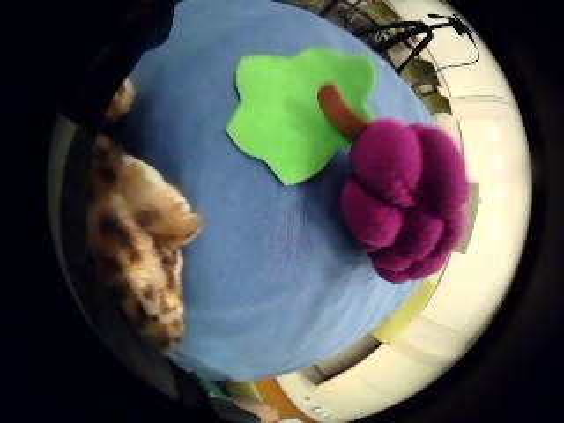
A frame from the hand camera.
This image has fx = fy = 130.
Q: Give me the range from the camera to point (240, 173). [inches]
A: Approximately 2.2 in.
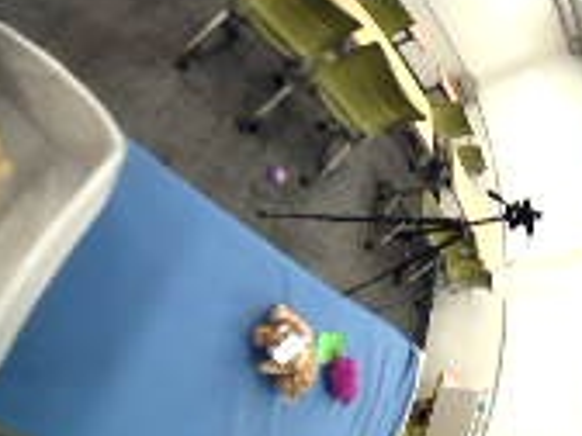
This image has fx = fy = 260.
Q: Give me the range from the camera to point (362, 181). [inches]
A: Approximately 90.2 in.
